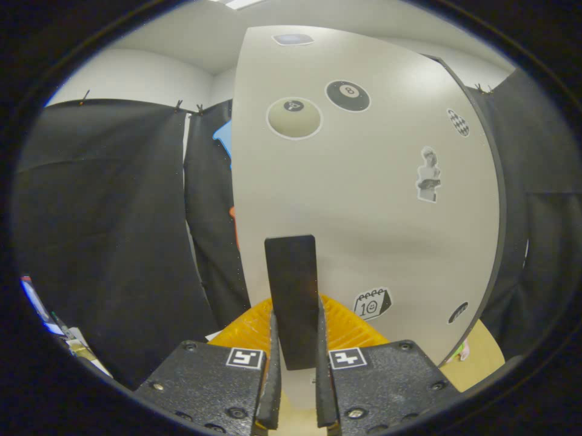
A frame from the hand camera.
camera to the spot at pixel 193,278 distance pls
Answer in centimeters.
105

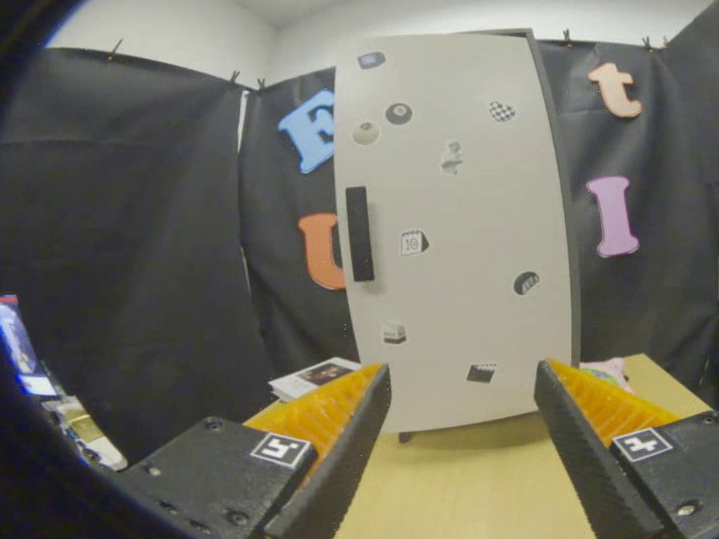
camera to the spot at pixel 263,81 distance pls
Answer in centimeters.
129

